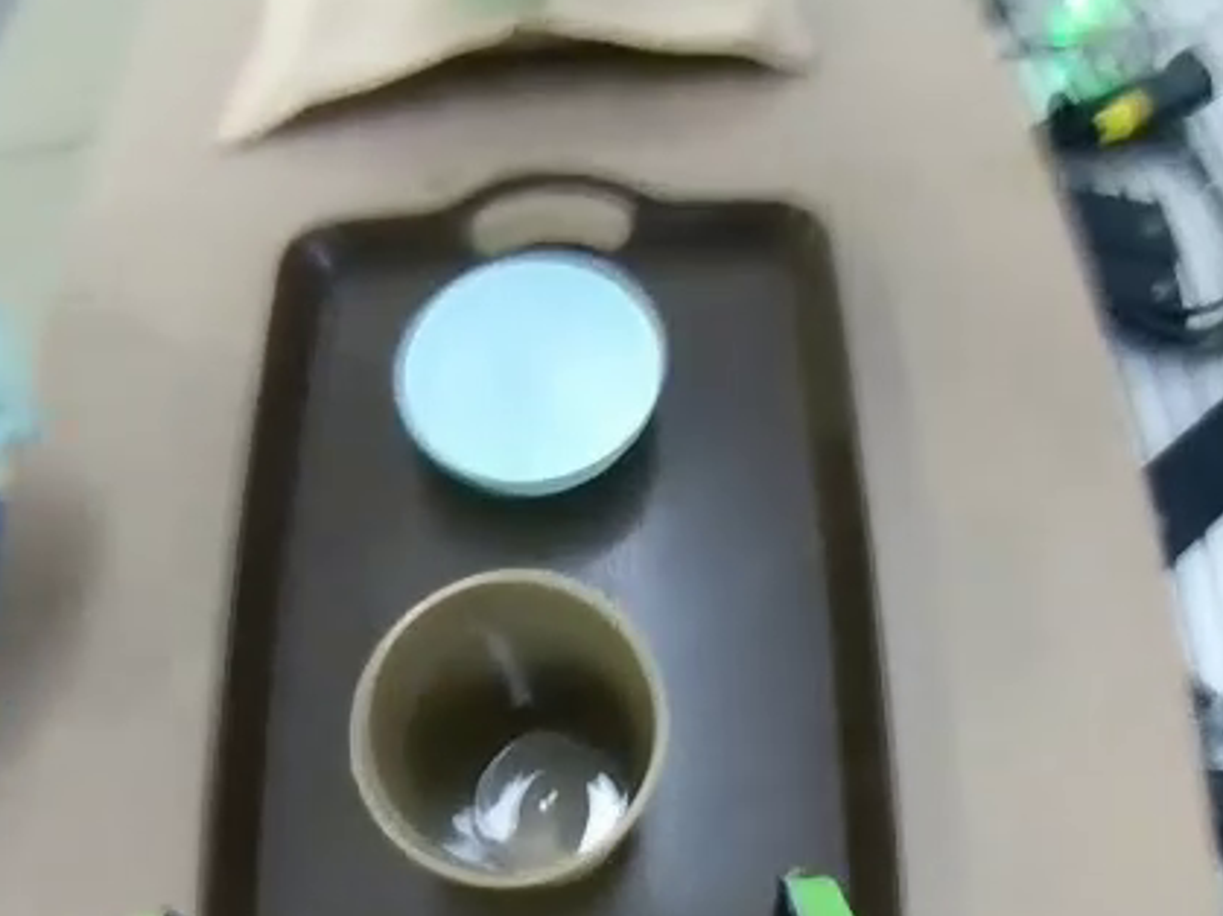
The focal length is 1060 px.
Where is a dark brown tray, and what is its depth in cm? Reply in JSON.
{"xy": [725, 532], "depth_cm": 48.1}
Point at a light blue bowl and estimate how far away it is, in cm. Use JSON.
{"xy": [529, 363], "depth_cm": 45.5}
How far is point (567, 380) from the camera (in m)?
0.45
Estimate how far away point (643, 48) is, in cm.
60.0
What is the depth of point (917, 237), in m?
0.54
